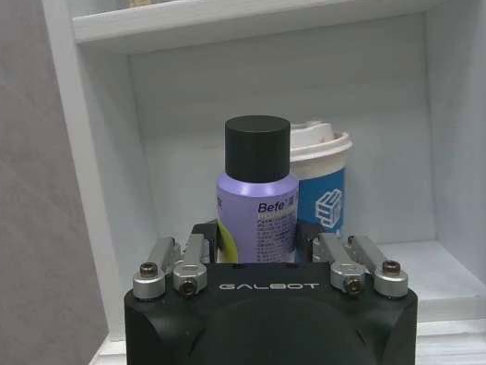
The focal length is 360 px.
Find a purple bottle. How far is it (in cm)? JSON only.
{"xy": [256, 187], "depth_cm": 18.3}
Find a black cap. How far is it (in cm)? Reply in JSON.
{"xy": [256, 139], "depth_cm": 17.8}
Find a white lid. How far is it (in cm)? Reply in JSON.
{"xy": [314, 139], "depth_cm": 24.6}
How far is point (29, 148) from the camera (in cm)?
37.6
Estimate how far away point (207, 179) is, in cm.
35.3
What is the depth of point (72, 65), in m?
0.249
